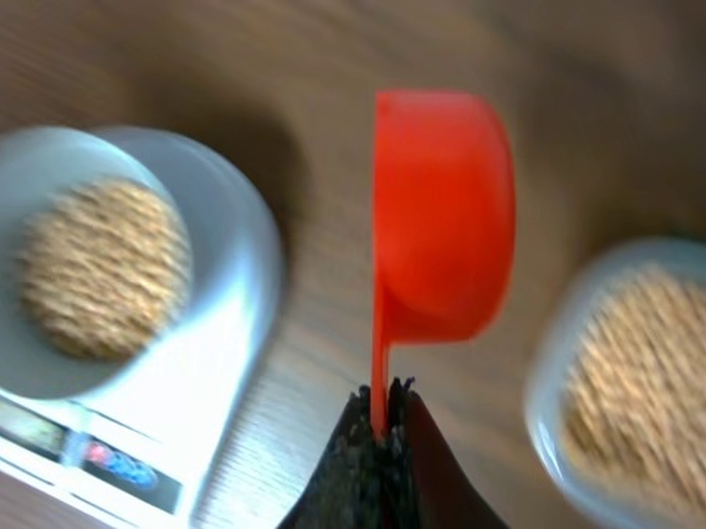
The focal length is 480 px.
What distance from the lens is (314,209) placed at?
28.1 centimetres

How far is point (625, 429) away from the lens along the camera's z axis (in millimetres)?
205

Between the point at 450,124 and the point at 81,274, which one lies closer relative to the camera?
the point at 450,124

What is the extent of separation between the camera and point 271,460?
28.2 centimetres

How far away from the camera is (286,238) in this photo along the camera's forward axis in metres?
0.283

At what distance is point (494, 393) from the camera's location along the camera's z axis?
266 millimetres

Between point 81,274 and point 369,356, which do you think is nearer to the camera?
point 81,274

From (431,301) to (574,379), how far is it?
0.152 meters

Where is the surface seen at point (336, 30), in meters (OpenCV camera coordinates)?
(-0.010, -0.139, 0.282)

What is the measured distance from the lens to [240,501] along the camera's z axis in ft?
0.933

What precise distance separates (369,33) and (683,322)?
0.735ft

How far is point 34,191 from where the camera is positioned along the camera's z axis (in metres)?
0.241

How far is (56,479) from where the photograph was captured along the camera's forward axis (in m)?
0.283

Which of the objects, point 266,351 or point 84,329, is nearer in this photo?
point 84,329

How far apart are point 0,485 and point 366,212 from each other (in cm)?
28.6

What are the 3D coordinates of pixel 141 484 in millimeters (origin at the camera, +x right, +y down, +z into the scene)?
(-119, 124, 273)

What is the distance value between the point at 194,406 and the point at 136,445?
44mm

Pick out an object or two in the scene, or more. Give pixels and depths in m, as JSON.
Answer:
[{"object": "bowl", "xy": [97, 265], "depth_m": 0.242}, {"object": "red scoop", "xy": [441, 213], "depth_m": 0.085}]
